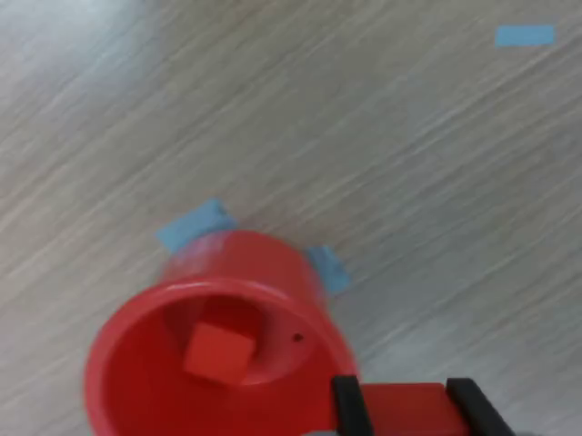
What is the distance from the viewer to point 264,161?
0.240 meters

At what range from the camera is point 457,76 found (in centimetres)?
22.8

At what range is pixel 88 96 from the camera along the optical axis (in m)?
0.232

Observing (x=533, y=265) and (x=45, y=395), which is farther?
(x=45, y=395)

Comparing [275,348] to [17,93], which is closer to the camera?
[17,93]

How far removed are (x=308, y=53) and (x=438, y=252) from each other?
10.5 cm

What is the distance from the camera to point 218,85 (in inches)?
9.06

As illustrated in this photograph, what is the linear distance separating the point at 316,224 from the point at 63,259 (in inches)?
4.61

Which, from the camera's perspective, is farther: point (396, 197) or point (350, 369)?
point (396, 197)

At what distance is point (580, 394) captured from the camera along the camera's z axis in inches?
10.90

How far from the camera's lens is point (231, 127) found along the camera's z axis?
0.773 feet

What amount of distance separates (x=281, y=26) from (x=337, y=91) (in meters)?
0.034

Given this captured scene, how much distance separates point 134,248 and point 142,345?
4.8 cm

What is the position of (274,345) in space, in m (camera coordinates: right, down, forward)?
(-0.008, 0.060, 0.264)

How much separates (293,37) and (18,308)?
6.98 inches

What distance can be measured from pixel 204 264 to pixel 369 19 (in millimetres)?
116

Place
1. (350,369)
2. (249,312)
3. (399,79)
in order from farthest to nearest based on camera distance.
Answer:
(249,312)
(399,79)
(350,369)

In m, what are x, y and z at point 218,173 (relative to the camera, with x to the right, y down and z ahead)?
(-0.031, -0.020, 0.242)

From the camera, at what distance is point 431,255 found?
254 millimetres

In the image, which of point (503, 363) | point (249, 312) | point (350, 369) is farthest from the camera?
point (503, 363)

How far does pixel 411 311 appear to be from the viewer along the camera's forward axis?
0.863ft

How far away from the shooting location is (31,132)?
0.237 meters

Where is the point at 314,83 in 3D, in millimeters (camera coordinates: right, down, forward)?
(10, -56, 229)
